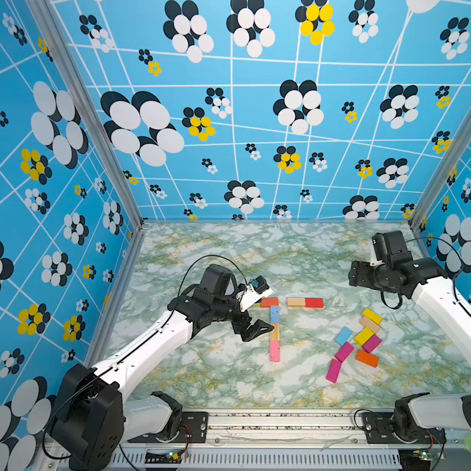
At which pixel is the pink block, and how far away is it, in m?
(274, 346), 0.885 m
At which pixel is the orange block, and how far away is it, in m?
(361, 355), 0.879 m
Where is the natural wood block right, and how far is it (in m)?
(371, 325), 0.920 m
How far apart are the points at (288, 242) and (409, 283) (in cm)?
63.1
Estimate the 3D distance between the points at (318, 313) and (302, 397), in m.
0.263
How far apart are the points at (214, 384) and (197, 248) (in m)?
0.517
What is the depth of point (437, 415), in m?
0.566
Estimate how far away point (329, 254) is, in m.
1.120
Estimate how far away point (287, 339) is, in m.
0.908
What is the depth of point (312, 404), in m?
0.792
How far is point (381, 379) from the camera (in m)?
0.831
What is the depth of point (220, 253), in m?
1.119
